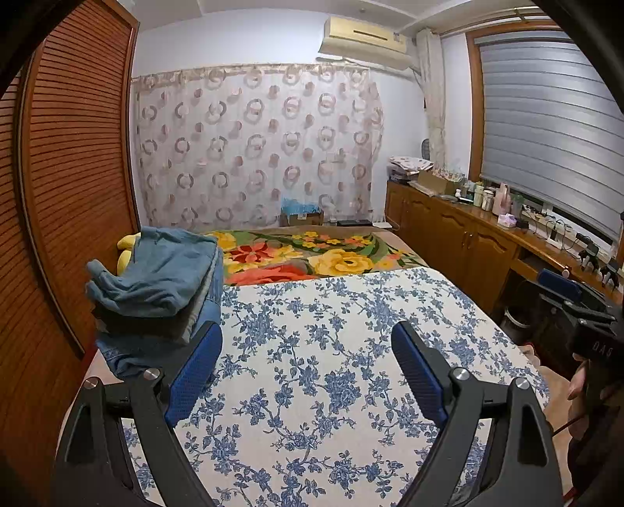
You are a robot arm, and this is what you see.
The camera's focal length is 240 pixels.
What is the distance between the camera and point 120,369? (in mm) 208 mm
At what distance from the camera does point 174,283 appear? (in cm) 24.3 cm
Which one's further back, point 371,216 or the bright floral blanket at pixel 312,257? point 371,216
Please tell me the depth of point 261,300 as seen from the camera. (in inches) 18.1 in
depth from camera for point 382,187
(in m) 2.333 m
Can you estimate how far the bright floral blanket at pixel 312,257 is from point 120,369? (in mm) 1037 mm
